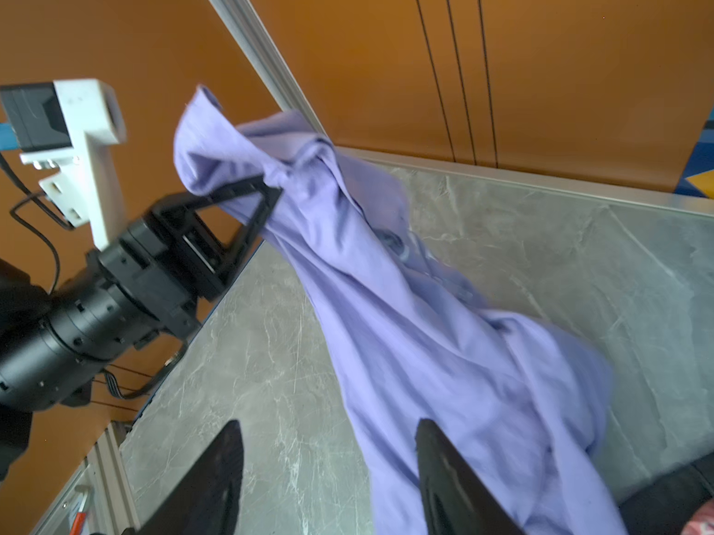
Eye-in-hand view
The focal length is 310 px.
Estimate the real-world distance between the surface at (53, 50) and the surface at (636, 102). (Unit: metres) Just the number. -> 0.713
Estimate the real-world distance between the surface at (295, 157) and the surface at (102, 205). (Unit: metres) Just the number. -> 0.114
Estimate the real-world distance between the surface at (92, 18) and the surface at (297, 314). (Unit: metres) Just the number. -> 0.506
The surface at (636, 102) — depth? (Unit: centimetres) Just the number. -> 34.6
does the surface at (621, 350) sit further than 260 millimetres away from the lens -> Yes
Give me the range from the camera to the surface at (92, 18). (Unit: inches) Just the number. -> 15.6
